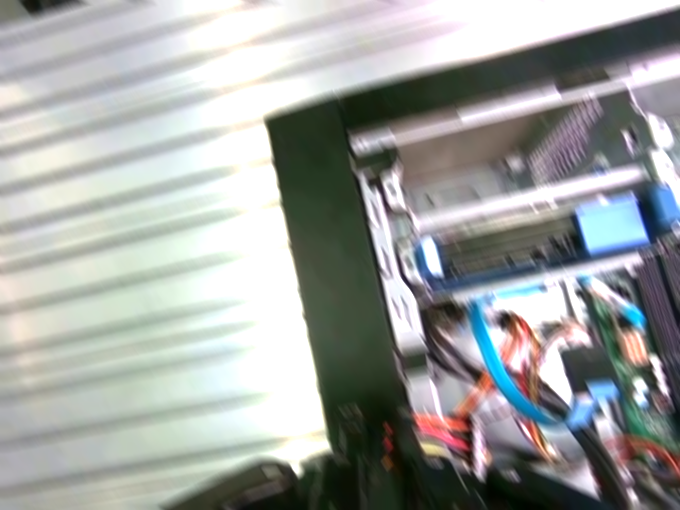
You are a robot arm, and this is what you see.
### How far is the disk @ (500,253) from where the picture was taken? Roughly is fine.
about 20 cm

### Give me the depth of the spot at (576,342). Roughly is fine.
about 32 cm

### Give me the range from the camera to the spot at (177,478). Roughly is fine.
about 36 cm

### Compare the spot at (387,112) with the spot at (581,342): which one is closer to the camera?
the spot at (387,112)

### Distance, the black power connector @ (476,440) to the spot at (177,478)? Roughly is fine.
about 29 cm

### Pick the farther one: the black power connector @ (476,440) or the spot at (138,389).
the spot at (138,389)

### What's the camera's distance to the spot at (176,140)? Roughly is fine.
about 39 cm

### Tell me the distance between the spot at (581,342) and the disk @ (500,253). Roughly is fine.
about 18 cm

